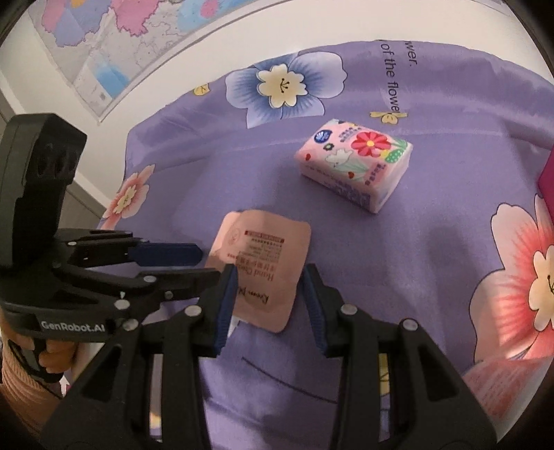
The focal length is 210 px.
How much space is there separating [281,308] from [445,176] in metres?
0.149

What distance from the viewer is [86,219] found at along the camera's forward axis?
93.4 centimetres

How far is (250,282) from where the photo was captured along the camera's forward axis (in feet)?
0.419

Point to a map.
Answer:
(114,52)

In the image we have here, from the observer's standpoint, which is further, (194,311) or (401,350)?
(194,311)

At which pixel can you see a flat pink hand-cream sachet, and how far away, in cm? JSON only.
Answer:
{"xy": [267, 253], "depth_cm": 13.0}

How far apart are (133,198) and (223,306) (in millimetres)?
305

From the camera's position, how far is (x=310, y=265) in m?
0.114

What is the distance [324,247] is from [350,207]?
0.034 m

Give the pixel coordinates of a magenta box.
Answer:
(549, 173)

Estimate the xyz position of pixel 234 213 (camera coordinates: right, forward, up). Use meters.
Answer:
(-0.026, 0.160, 0.003)

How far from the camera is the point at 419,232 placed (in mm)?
108

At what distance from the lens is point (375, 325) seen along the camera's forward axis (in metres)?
0.065

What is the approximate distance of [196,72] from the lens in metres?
0.279

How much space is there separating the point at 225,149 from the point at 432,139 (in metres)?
0.227

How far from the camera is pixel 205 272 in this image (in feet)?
0.403

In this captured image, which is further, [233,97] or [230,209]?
[233,97]

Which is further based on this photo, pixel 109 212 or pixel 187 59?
pixel 109 212

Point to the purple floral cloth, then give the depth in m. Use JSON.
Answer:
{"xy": [433, 263], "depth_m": 0.095}

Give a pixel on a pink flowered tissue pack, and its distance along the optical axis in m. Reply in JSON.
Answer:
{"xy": [353, 163], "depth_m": 0.125}

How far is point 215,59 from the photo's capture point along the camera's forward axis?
0.252 m

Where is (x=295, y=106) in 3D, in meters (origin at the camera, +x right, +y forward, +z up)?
(0.036, 0.253, 0.147)
